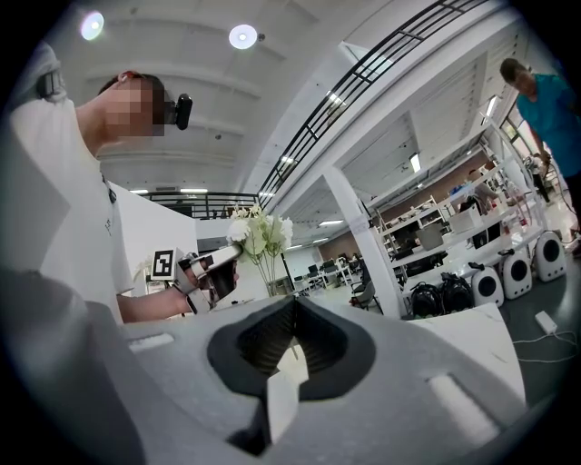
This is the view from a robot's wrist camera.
How much distance separates the camera from the spot at pixel x=374, y=162? [feet] Answer in JSON.
=> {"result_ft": 8.3}
How much distance separates the camera from the spot at pixel x=412, y=177? [feet] Answer in JSON.
=> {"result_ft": 4.1}
How much distance separates the camera from the spot at pixel x=220, y=240? [feet] Answer in JSON.
=> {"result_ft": 10.8}
How much distance separates the camera from the spot at pixel x=374, y=289? [feet] Answer in JSON.
=> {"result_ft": 6.7}
How much distance separates the camera from the spot at pixel x=345, y=158? [feet] Answer in JSON.
=> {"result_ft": 6.1}
How much distance separates the camera from the spot at pixel x=190, y=181? [feet] Answer in JSON.
=> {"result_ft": 17.0}
Report the depth value at the spot at pixel x=337, y=161. [feet] Answer in JSON.
=> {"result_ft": 6.1}
